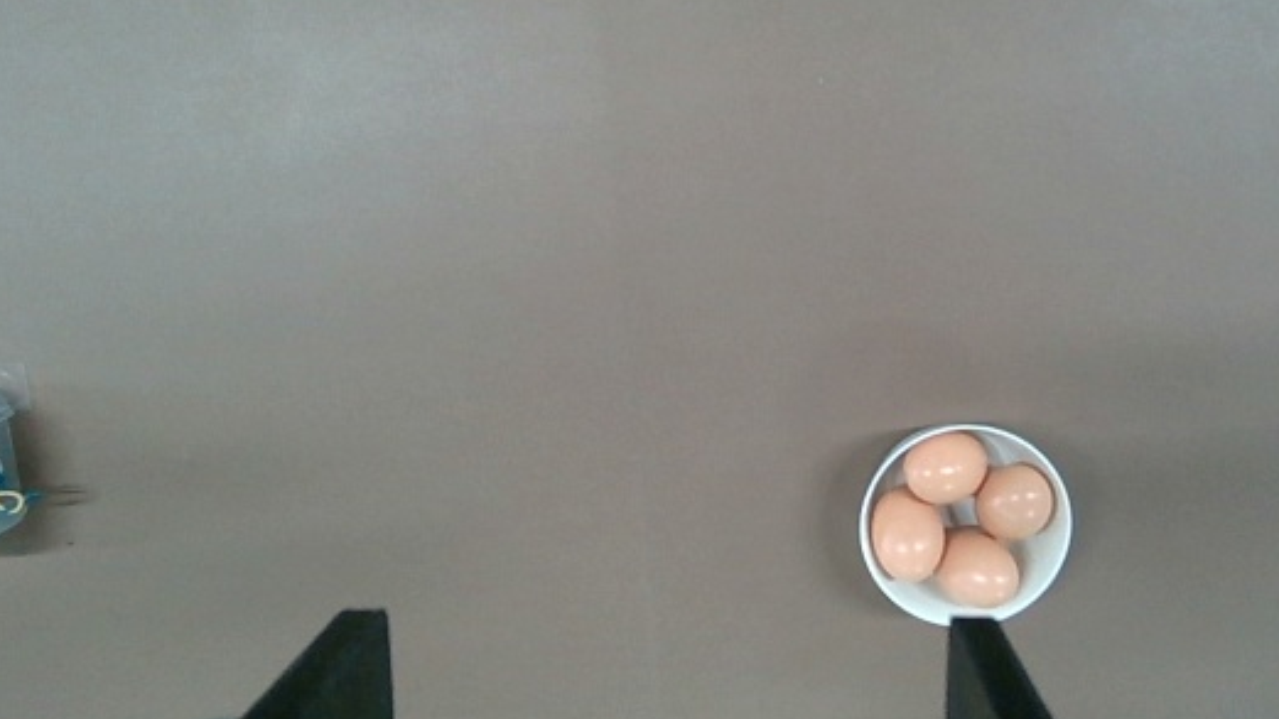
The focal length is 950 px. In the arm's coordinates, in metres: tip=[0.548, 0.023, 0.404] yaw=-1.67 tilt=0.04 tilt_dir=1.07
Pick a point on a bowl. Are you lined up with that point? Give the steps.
Bowl: at (1042, 550)
Where the gripper would land: (739, 323)
Offset right in the image ≈ 0.172 m
Offset up in the image ≈ -0.131 m
Image right, in the arm's axes = (cos(yaw), sin(yaw)) = (cos(-1.67), sin(-1.67)) = (-0.099, -0.995)
Image up, in the arm's axes = (-sin(yaw), cos(yaw)) = (0.995, -0.099)
Move = offset right · image right + offset up · image up = 0.172 · (-0.099, -0.995) + (-0.131) · (0.995, -0.099) = (-0.147, -0.158) m
Goal = tip + move = (0.548, 0.023) + (-0.147, -0.158) = (0.401, -0.135) m
Distance to move = √((-0.147)² + (-0.158)²) = 0.216 m
Lined up (within 0.02 m)? 0.216 ≥ 0.02, so no
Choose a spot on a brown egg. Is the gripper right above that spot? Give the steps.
Brown egg: at (975, 575)
Where the gripper would land: (739, 323)
Offset right in the image ≈ 0.129 m
Offset up in the image ≈ -0.134 m
Image right, in the arm's axes = (cos(yaw), sin(yaw)) = (cos(-1.67), sin(-1.67)) = (-0.099, -0.995)
Image up, in the arm's axes = (-sin(yaw), cos(yaw)) = (0.995, -0.099)
Move = offset right · image right + offset up · image up = 0.129 · (-0.099, -0.995) + (-0.134) · (0.995, -0.099) = (-0.146, -0.115) m
Goal = tip + move = (0.548, 0.023) + (-0.146, -0.115) = (0.402, -0.092) m
Distance to move = √((-0.146)² + (-0.115)²) = 0.186 m
Lined up (within 0.02 m)? 0.186 ≥ 0.02, so no
